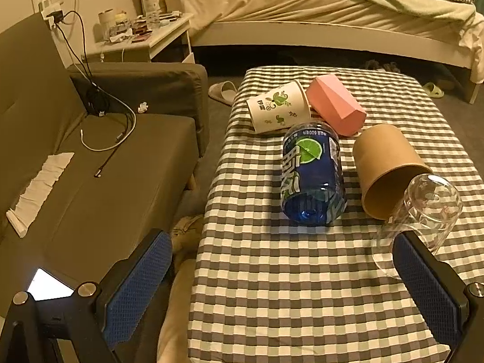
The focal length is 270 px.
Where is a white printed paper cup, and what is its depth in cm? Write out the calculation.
Pixel: (280, 108)
Endpoints: (251, 117), (306, 98)
Apparent size = √((306 − 251)² + (117 − 98)²) = 58 px
Real size ≈ 8.0 cm
Depth = focal length × real size / apparent size = 270 × 8.0 / 58 = 37.2 cm
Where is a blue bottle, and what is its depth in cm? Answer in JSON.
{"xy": [312, 174], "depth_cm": 26.4}
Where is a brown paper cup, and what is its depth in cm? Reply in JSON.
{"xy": [386, 160], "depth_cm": 26.1}
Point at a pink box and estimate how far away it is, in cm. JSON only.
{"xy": [327, 94], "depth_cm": 39.8}
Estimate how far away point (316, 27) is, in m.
1.305
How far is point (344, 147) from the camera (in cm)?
38.4
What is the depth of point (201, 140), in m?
0.880
